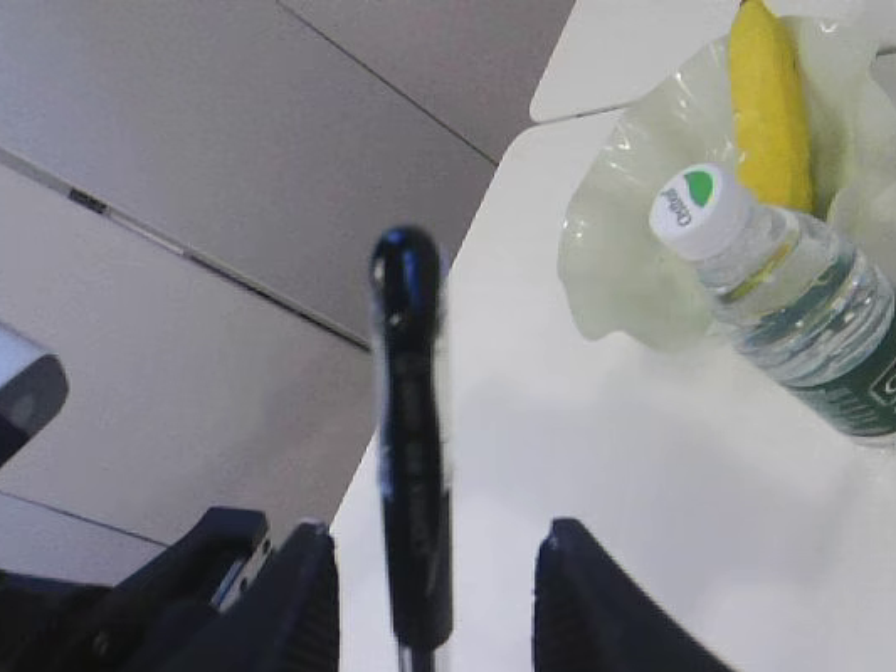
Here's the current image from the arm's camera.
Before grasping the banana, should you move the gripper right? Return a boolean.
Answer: true
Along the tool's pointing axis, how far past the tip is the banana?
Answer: 396 mm
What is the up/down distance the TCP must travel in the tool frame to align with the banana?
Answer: up 16 mm
